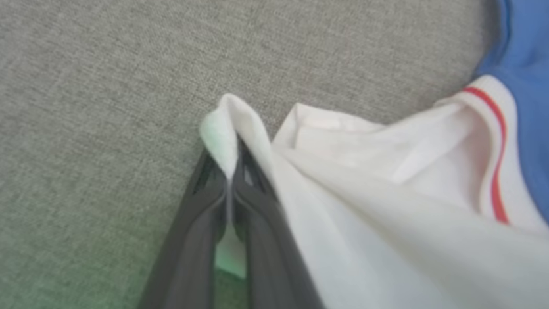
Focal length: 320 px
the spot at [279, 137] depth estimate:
4.0 in
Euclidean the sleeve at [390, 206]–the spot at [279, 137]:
1.5 in
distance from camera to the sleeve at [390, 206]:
3.9 in
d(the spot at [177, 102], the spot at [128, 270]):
2.0 in
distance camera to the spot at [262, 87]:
4.1 in
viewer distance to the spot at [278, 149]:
3.9 in
